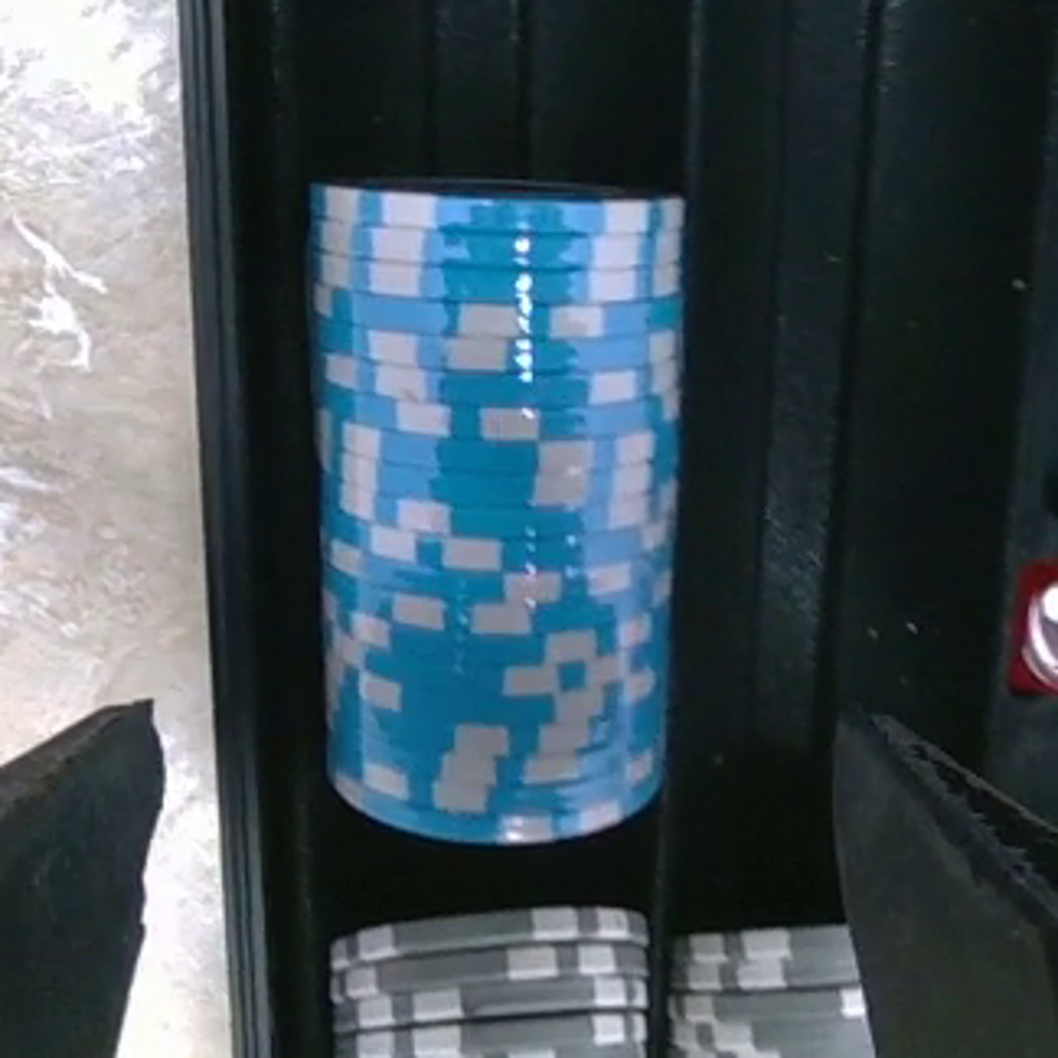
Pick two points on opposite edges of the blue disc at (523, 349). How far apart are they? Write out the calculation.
Actual size: about 3.7 cm
Edge pixels: (314, 344), (679, 354)
Apparent size = sqrt((679 - 314)^2 + (354 - 344)^2) = 365 px
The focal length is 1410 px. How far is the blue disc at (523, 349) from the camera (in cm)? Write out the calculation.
Depth = focal length * actual size / apparent size = 1410 * 3.7 / 365 = 14.3 cm
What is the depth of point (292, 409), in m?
0.15
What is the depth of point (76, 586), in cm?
18.1
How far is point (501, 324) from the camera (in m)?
0.14
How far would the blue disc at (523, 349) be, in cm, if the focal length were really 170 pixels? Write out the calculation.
Depth = focal length * actual size / apparent size = 170 * 3.7 / 365 = 1.7 cm
